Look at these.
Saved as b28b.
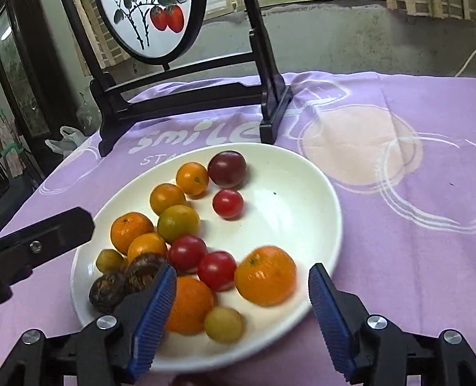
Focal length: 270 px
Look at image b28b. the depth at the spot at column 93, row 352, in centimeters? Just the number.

6.0

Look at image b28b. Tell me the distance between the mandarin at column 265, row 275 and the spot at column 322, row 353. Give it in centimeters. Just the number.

6.8

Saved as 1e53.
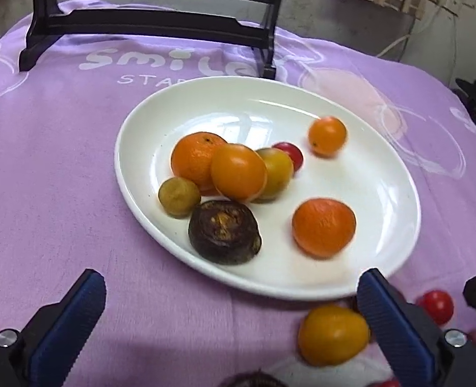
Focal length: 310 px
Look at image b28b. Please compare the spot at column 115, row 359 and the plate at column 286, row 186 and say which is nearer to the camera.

spot at column 115, row 359

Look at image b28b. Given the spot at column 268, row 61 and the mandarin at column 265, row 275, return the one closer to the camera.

mandarin at column 265, row 275

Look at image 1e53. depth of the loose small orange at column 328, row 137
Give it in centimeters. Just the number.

28.5

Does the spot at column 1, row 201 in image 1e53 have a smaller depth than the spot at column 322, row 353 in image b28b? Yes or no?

no

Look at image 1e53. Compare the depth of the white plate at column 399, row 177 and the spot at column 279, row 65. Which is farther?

spot at column 279, row 65

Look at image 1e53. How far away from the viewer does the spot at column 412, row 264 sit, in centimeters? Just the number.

23.8

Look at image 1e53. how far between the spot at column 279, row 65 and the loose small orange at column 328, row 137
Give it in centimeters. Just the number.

22.3

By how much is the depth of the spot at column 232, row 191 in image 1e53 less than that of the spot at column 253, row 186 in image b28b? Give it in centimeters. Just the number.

9.7

